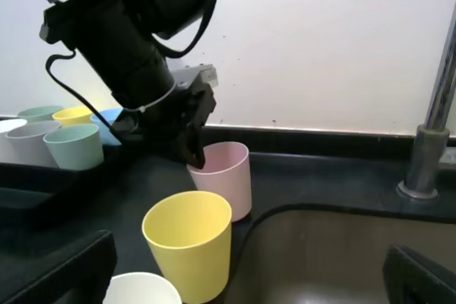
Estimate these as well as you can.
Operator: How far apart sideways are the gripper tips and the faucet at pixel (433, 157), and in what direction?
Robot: Approximately 9.4 in right.
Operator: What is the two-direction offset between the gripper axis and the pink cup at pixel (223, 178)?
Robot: Move the gripper 1.3 in left and 3.5 in down.
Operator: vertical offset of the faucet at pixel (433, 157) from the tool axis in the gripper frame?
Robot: For the arm to point straight at the faucet at pixel (433, 157), its up/down shift in the gripper frame is 3.9 in down.
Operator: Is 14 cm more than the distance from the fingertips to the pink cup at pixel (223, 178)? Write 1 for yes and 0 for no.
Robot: 0
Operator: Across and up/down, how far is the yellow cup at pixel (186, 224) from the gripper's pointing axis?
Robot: You'd move 2.6 in left and 4.6 in down.
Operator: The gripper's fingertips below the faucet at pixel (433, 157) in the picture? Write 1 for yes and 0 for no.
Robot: 1.
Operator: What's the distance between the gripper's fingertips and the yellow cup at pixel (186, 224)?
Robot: It's 7.6 in.
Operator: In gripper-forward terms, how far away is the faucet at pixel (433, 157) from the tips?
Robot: Close to 10.0 in.
